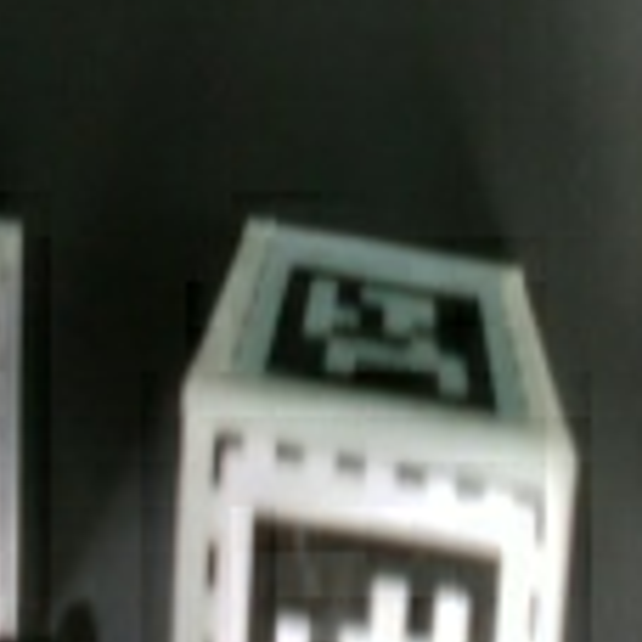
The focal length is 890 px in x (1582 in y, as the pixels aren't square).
Comparing the point at x=391, y=76 and the point at x=239, y=577, the more distant object is the point at x=391, y=76.
The 3D distance between the point at x=2, y=160 and the point at x=70, y=188 comes to 7 mm.
Relative to the camera, the point at x=2, y=160 sits at a depth of 102 mm.
Seen from the camera, the point at x=92, y=104 lies at a depth of 100 mm.
The depth of the point at x=70, y=188 is 101 mm.
